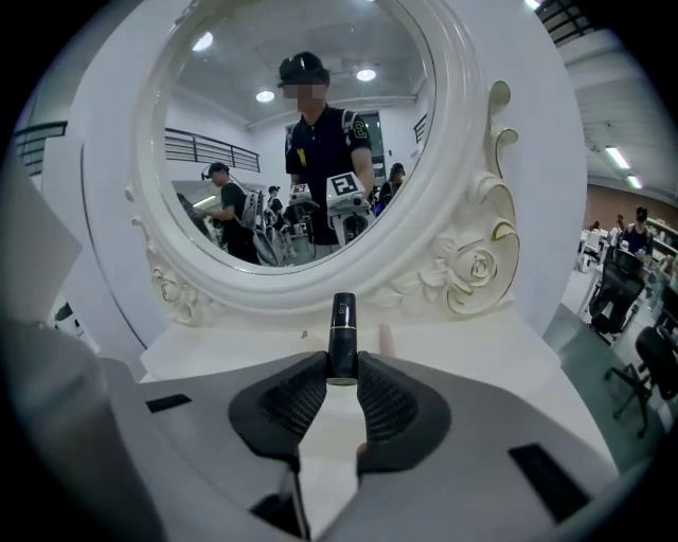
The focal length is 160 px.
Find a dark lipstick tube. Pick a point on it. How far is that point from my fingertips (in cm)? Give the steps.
Where the fingertips would meet: pixel (334, 348), depth ≈ 10.7 cm
Dark lipstick tube: pixel (342, 336), depth ≈ 11.3 cm
Ahead = object depth - fingertip depth = 11.3 - 10.7 = 0.6 cm
Right of the fingertips ≈ 0.6 cm
Down from the fingertips ≈ -0.6 cm
Distance = √(ahead² + right² + down²) = √(0.6² + 0.6² + (-0.6)²) = 1.0 cm
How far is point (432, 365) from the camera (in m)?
0.17
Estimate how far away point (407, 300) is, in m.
0.21
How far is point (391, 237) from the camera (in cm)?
16.2
